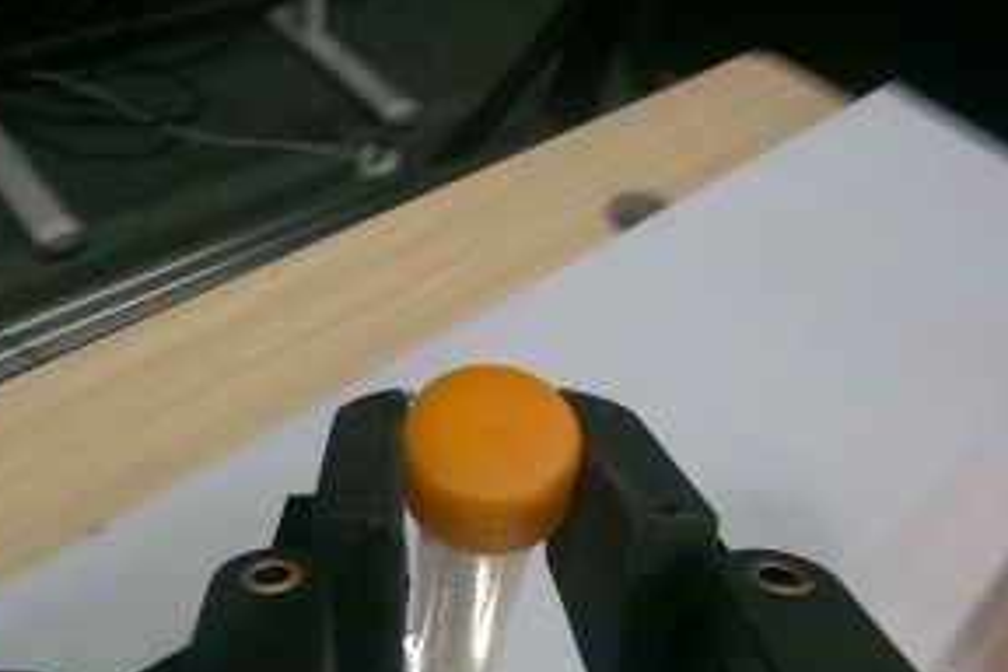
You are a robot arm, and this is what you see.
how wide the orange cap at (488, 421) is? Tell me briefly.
Approximately 20mm.
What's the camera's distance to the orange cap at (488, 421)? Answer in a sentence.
The depth is 92mm.
